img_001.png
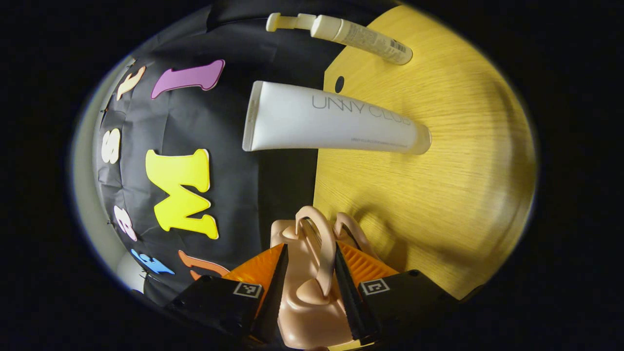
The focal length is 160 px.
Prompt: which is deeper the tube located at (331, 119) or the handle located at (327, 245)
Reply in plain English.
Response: Between the tube located at (331, 119) and the handle located at (327, 245), the more distant from the lens is the handle.

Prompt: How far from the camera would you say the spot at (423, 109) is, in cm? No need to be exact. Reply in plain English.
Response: The distance between the camera and the spot at (423, 109) comes out to 13 centimeters.

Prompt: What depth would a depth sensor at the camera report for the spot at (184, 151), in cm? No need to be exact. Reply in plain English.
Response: Looking through the camera, the spot at (184, 151) is about 36 centimeters away.

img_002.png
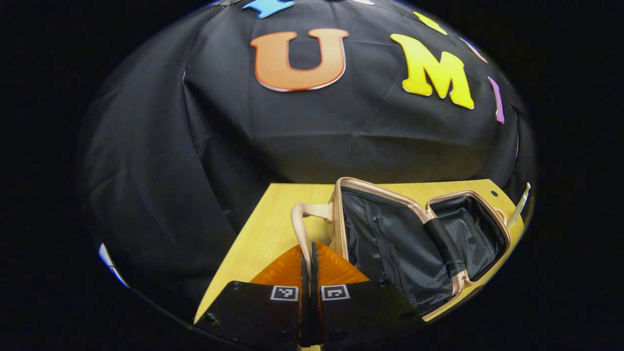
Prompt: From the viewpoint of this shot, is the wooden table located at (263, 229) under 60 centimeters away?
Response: yes

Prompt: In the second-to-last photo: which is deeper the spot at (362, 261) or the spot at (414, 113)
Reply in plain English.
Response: Depth comparison of the spot at (362, 261) and the spot at (414, 113): the farther is the spot at (414, 113).

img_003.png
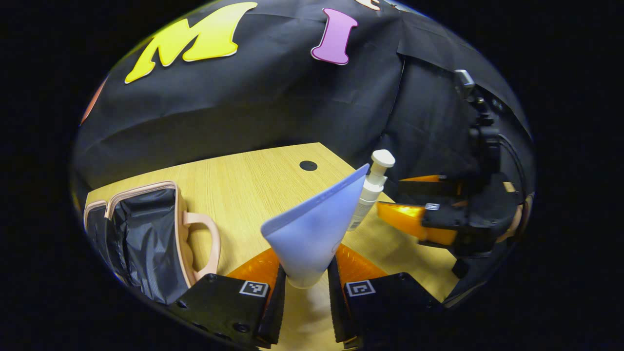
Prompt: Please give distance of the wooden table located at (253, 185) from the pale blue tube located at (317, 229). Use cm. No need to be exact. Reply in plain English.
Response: Going straight from the wooden table located at (253, 185) to the pale blue tube located at (317, 229) covers 30 centimeters.

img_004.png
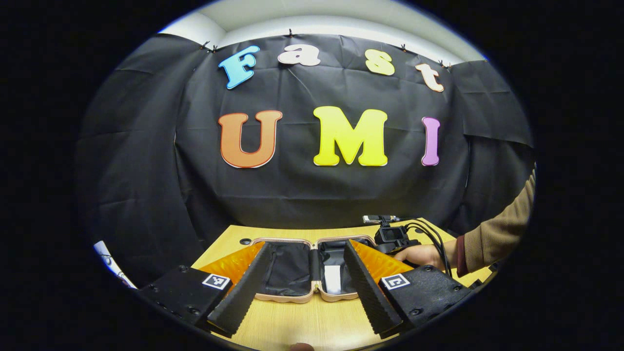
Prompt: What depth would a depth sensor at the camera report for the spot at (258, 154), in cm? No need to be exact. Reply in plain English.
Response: From the lens, the spot at (258, 154) is about 60 centimeters away.

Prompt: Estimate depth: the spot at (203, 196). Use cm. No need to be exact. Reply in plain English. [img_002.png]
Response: Measured from the camera, the spot at (203, 196) is 40 centimeters away.

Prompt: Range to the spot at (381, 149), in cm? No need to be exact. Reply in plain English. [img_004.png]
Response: The camera is separated from the spot at (381, 149) by 61 centimeters.

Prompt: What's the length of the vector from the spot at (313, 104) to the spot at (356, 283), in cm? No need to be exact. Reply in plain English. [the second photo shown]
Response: The distance of the spot at (313, 104) from the spot at (356, 283) is about 40 centimeters.

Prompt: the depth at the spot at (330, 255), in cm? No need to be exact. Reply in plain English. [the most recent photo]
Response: The depth of the spot at (330, 255) is 44 centimeters.

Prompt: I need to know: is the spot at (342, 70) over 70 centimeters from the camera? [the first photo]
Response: no

